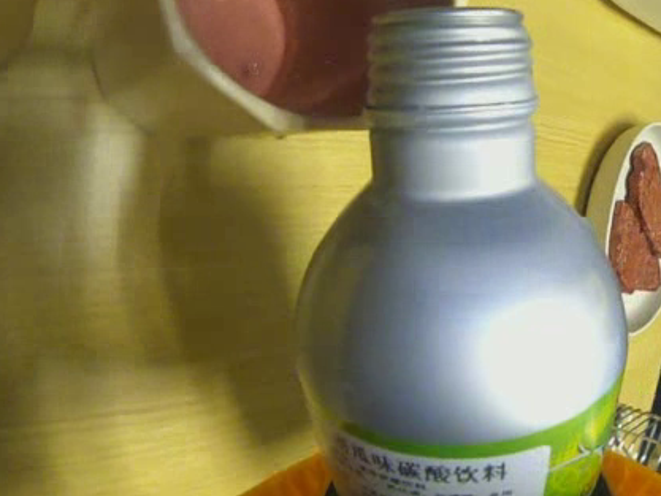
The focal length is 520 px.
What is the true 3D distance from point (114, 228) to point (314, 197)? 9.7 cm
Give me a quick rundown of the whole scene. An uncapped metallic bottle with a printed label stands close to the camera over a light wood-look surface. A cup with an angular rim is behind it at the top, and a pale dish holding reddish-brown pieces is at the right edge. Part of a wire object shows at lower right, with orange parts along the bottom edge.
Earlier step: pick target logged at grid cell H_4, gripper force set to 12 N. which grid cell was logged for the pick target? The pick target was logged at grid cell H_4.
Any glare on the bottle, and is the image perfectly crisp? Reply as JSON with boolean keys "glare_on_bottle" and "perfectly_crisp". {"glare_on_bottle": true, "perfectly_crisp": false}
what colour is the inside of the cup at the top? Dull pink
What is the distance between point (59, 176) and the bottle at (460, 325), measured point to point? 18.7 cm
